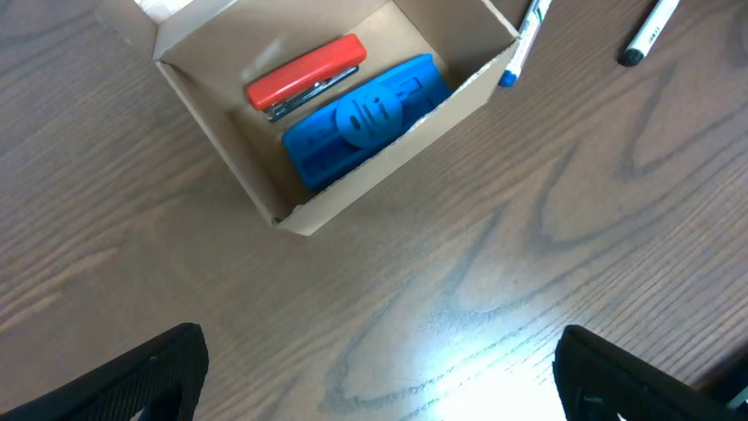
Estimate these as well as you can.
Where in the image can you see the red stapler?
(306,71)
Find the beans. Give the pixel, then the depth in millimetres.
No beans visible
Point to the blue block.
(365,117)
